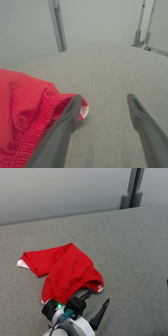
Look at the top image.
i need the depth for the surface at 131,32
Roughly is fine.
1208mm
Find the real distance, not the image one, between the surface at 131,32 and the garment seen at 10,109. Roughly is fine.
1361mm
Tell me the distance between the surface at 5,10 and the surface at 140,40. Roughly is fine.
1301mm
